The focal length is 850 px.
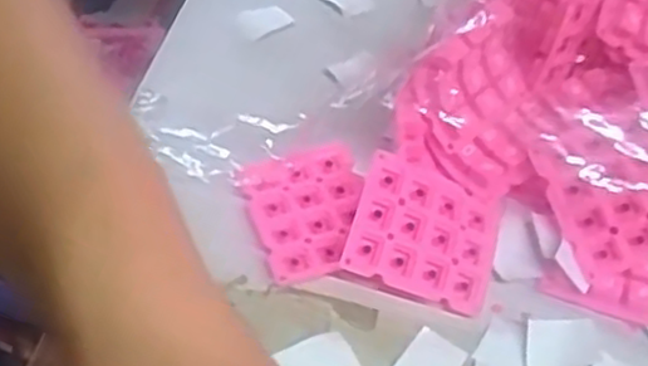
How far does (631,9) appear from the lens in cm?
34.9

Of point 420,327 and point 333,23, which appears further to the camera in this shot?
point 333,23

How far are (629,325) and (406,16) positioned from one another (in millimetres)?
195

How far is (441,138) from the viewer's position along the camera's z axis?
35.8 cm

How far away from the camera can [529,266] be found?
0.355 m

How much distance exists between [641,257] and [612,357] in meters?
0.042

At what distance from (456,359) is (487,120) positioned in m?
0.102

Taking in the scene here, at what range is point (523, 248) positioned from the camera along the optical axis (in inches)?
14.20

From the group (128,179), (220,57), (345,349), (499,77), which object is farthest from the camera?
(220,57)

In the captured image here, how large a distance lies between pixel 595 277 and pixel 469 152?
0.234ft

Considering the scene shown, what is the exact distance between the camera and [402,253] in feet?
1.106

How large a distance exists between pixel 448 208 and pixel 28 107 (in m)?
0.172

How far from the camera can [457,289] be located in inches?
13.42

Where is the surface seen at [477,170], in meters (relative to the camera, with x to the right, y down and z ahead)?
(0.064, -0.005, 0.358)

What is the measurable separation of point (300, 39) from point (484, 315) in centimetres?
17.0

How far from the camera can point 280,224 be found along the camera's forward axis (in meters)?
0.353

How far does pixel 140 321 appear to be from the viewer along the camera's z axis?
0.200 m

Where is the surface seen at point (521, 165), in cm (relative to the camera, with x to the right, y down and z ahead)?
(8.3, -0.7, 36.1)

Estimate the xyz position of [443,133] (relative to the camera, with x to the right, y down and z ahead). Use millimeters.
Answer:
(50, -20, 356)

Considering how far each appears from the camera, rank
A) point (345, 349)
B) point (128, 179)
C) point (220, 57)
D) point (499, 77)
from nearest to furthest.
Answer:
point (128, 179) → point (345, 349) → point (499, 77) → point (220, 57)

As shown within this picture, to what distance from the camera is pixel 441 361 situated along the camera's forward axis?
0.328m

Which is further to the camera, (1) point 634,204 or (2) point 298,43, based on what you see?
(2) point 298,43

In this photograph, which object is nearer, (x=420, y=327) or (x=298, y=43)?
(x=420, y=327)
